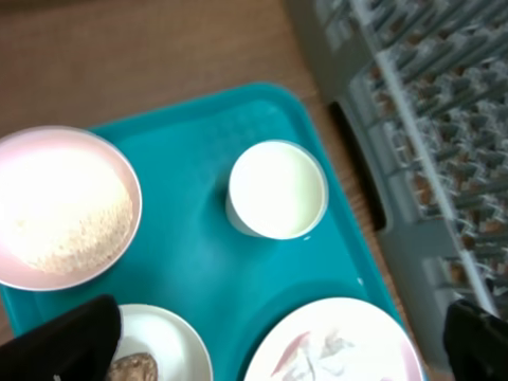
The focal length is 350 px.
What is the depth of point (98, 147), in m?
0.27
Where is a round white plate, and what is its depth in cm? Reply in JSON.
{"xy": [338, 340], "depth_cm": 31.0}
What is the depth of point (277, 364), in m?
0.31
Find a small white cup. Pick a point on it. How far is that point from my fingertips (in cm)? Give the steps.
Where the fingertips would meet: pixel (280, 313), depth ≈ 9.5 cm
Small white cup: pixel (278, 195), depth ≈ 27.8 cm
Ahead = object depth - fingertip depth = 27.8 - 9.5 = 18.3 cm
Right of the fingertips ≈ -0.3 cm
Down from the fingertips ≈ -3.1 cm
Straight-line distance = √(ahead² + right² + down²) = √(18.3² + (-0.3)² + (-3.1)²) = 18.6 cm
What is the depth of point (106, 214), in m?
0.28
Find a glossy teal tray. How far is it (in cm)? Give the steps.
Position in the image: (230, 278)
Edge pixels: (5, 308), (342, 193)
Size in the image = √((342 - 5)² + (308 - 193)²) = 356 px
Actual size ≈ 30.2 cm
Distance = focal length × actual size / size in the image = 350 × 30.2 / 356 = 29.7 cm
